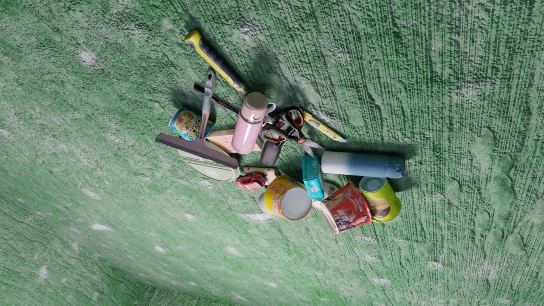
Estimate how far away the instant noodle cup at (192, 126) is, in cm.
112.2
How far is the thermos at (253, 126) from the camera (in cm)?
100.5
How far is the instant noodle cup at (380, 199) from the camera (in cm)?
114.6
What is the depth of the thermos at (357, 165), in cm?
107.1
